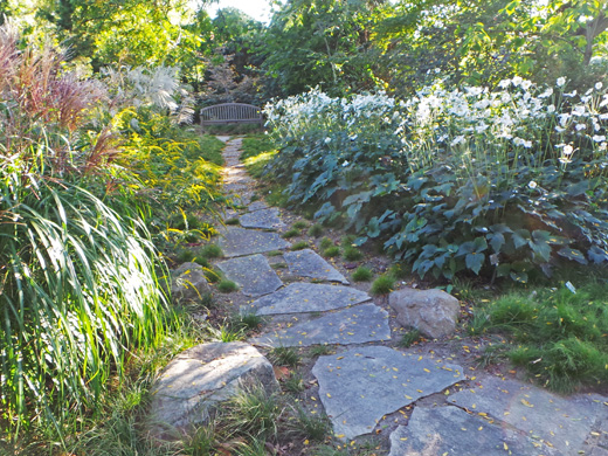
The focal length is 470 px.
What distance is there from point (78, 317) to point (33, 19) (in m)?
16.7

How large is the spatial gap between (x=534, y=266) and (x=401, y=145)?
1825 millimetres

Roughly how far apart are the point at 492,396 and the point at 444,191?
60.7 inches

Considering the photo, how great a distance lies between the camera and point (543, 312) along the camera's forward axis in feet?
8.18

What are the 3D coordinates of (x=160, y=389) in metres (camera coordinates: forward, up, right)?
(1.84, -0.64, -0.56)

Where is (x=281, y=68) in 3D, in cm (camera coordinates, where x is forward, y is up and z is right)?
(1230, 421, -60)

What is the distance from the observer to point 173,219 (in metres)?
4.16

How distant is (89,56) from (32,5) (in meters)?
3.04

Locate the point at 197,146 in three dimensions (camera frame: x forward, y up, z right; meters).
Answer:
(6.81, 1.19, -1.56)

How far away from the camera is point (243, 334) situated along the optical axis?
2.53 meters

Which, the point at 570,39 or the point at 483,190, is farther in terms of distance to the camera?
the point at 570,39

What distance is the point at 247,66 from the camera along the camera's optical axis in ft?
53.7

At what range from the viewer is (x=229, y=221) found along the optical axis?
4.82 m

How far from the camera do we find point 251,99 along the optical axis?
15.2 meters

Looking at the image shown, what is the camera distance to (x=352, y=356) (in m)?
2.36

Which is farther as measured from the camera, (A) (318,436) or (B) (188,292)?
(B) (188,292)

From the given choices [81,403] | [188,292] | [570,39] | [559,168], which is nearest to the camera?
[81,403]

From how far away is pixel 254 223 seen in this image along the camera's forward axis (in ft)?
15.8

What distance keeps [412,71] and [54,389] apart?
22.6 ft

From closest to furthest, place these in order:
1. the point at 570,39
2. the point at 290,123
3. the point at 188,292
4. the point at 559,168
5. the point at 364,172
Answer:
the point at 188,292 < the point at 559,168 < the point at 364,172 < the point at 570,39 < the point at 290,123

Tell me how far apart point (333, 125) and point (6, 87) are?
4.23 m

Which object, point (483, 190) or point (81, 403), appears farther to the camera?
point (483, 190)

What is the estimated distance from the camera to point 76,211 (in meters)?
1.77
